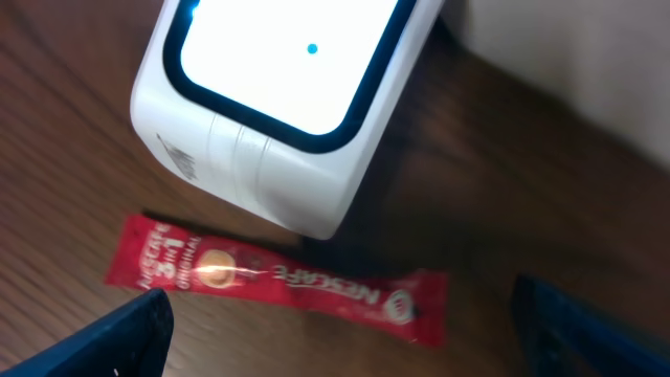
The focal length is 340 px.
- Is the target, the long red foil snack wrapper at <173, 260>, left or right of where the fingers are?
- Left.
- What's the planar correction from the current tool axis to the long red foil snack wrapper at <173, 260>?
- Left 0.072 m; down 0.022 m.
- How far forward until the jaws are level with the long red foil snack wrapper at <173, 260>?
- 0.053 m.
